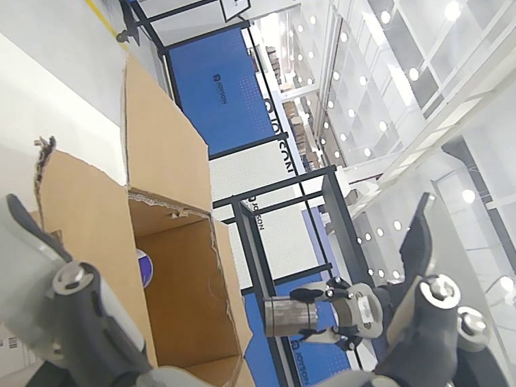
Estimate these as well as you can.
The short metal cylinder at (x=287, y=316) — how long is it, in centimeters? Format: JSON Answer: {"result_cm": 7.1}
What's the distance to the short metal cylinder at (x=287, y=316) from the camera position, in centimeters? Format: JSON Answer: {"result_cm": 43.0}
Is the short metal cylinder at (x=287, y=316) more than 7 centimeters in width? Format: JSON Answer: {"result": false}
